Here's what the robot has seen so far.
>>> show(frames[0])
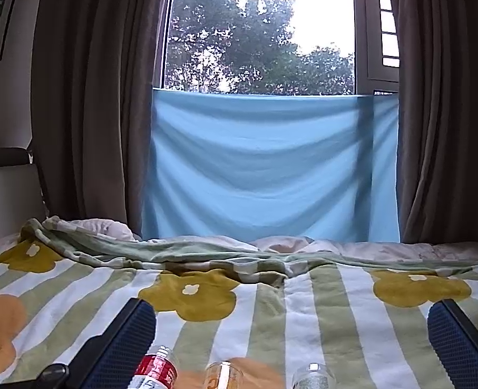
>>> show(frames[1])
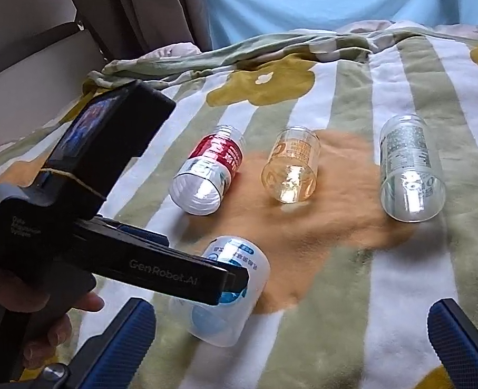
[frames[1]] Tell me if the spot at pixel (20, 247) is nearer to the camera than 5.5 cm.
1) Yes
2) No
2)
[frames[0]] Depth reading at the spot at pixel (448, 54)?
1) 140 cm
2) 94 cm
2)
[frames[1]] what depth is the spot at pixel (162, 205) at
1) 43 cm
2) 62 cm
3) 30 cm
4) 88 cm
1)
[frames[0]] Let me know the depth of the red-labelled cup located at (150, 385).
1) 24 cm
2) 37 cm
2)
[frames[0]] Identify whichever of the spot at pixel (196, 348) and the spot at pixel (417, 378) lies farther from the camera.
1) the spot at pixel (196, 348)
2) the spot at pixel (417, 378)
1)
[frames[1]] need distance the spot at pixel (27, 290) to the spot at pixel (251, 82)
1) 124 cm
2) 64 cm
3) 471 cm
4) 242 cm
2)
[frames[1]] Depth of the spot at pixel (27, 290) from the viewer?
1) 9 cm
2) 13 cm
2)
